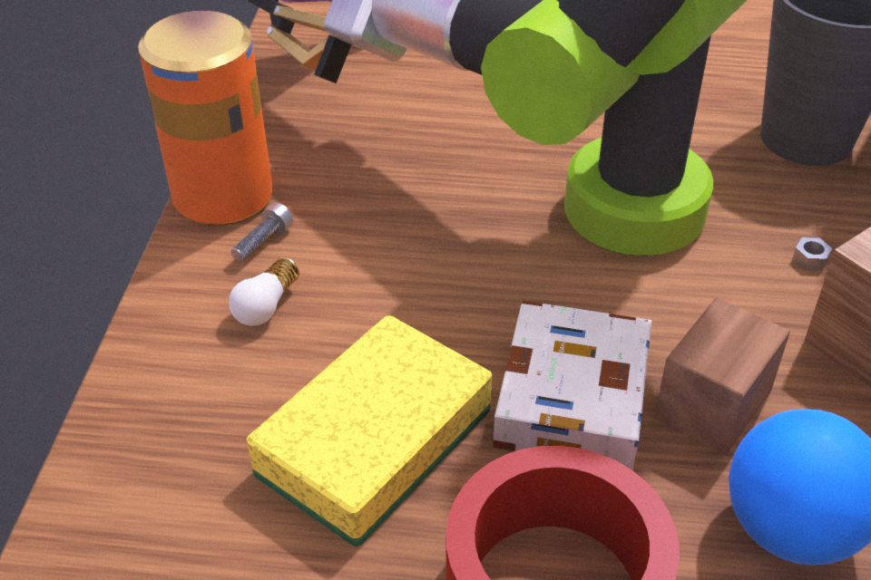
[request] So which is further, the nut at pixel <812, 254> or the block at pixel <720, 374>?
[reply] nut
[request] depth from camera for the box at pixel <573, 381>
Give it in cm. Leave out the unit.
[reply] 56.1
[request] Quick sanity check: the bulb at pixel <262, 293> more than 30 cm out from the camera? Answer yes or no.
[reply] Yes
